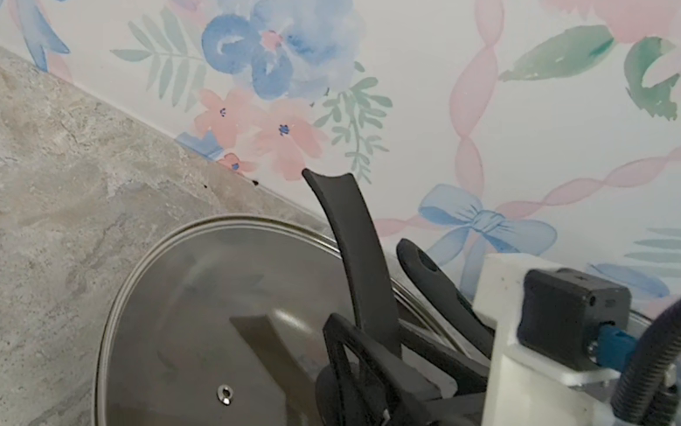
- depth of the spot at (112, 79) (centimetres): 58
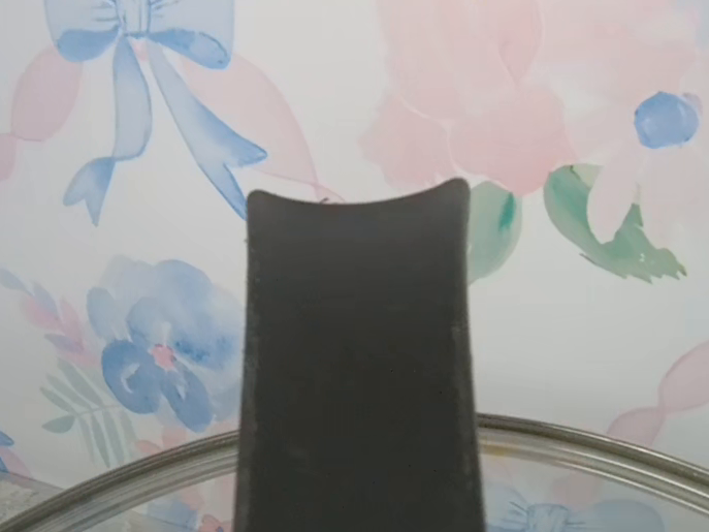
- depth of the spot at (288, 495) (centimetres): 9
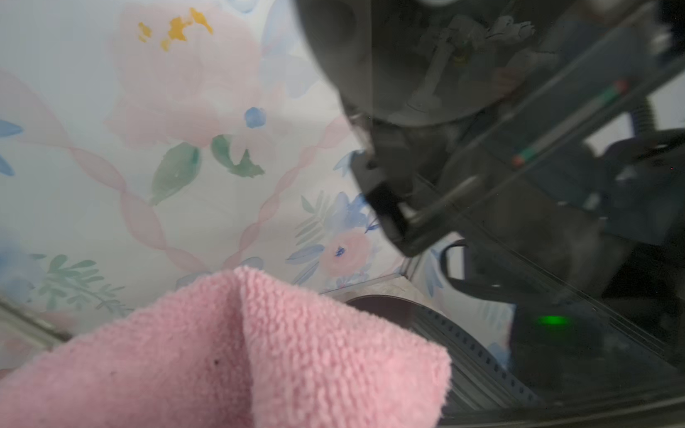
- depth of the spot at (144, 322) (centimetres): 7
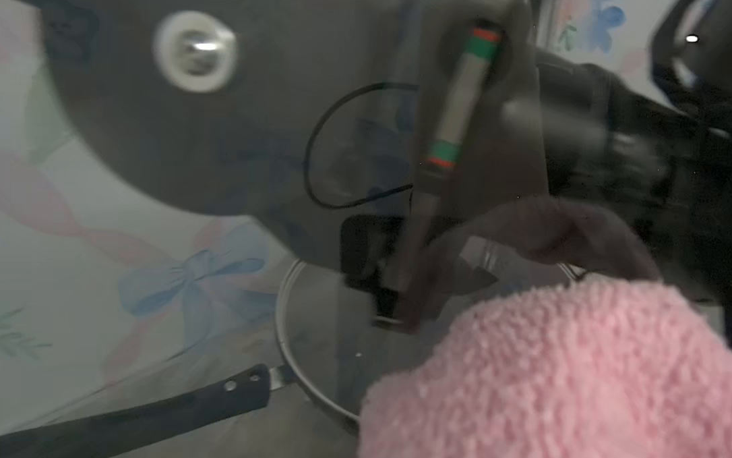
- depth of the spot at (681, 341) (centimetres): 6
